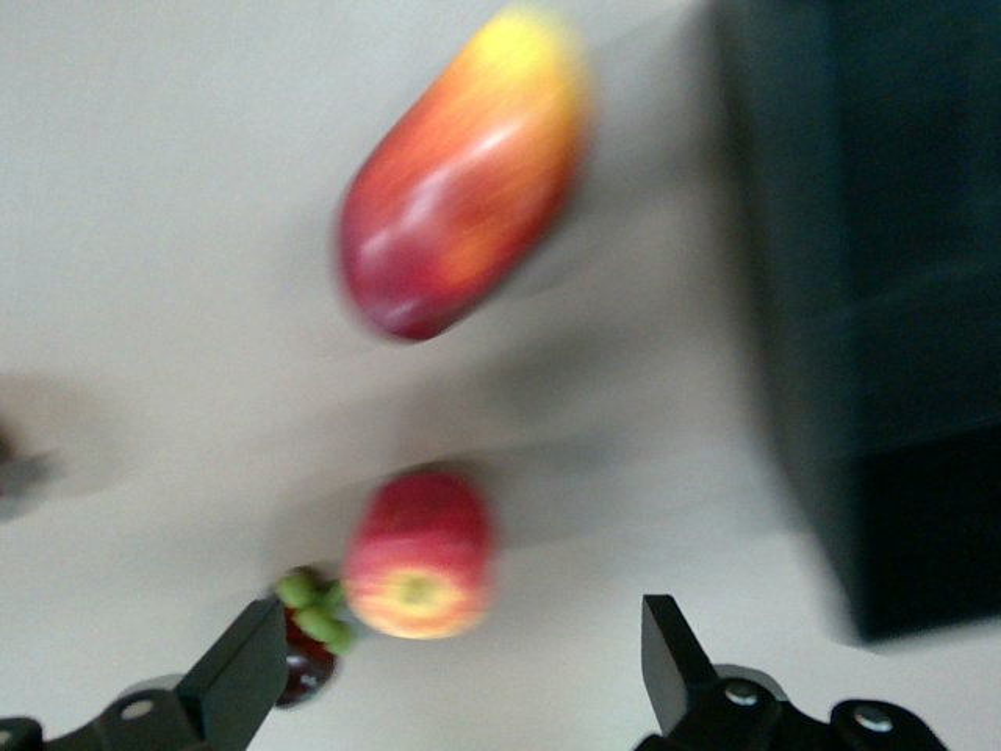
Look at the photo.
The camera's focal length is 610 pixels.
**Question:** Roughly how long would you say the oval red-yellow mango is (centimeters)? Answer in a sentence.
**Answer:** Measured along its longest side, the oval red-yellow mango is about 12.7 centimetres.

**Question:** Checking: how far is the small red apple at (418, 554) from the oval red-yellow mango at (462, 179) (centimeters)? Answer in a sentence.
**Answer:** The distance separating the small red apple and the oval red-yellow mango is roughly 15.4 centimetres.

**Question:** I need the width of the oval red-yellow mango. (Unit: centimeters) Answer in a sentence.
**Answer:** The oval red-yellow mango is roughly 6.0 centimetres across.

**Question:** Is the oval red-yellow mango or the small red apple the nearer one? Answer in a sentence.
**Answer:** Depth-wise, of the oval red-yellow mango and the small red apple, the nearer is the oval red-yellow mango.

